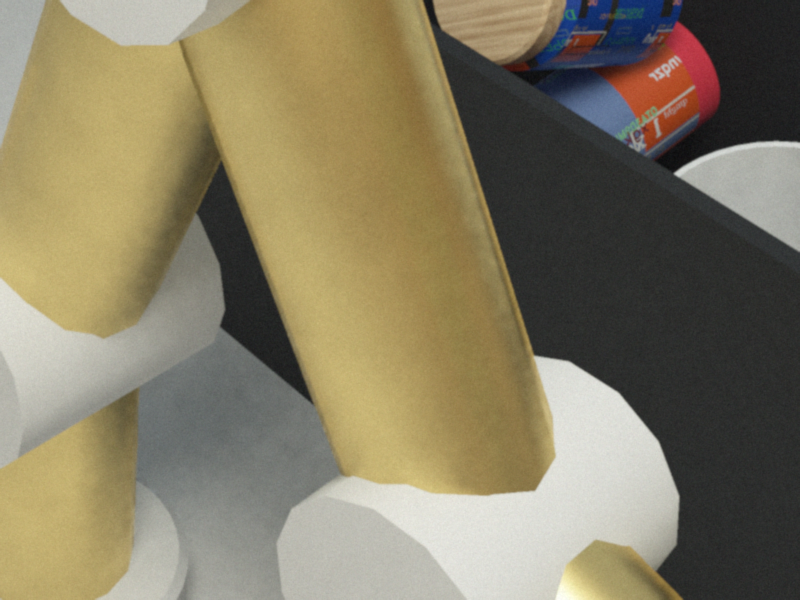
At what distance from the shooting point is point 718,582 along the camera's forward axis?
0.60 m

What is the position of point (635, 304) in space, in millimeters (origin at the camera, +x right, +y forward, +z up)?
(86, 573, -2)

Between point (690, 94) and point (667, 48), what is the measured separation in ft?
0.08

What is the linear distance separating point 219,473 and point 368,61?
1.209ft

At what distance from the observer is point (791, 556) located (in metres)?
0.56

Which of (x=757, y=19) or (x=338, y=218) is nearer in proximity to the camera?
(x=338, y=218)

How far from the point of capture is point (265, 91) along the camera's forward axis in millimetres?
377

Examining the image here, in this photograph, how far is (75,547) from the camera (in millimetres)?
578

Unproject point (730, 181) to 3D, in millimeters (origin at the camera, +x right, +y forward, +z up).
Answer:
(135, 637, 48)

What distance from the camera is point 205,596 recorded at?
65.6cm

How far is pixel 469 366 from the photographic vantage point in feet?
1.34

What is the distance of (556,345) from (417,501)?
0.686ft

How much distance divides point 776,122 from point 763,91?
0.02 metres

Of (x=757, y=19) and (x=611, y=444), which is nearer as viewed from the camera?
(x=611, y=444)

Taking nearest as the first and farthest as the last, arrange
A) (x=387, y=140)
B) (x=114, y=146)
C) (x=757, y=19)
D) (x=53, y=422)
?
(x=387, y=140) < (x=114, y=146) < (x=53, y=422) < (x=757, y=19)

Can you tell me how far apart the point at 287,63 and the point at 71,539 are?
0.27 metres

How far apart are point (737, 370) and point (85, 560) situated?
0.25 metres

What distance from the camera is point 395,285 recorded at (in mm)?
395

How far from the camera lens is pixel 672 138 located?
30.47 inches

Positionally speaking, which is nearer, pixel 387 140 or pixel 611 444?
pixel 387 140

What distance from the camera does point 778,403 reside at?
1.776 ft

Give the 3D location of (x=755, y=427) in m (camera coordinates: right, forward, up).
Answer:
(0.126, 0.553, -0.045)

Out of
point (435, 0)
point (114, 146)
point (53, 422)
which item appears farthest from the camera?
point (435, 0)
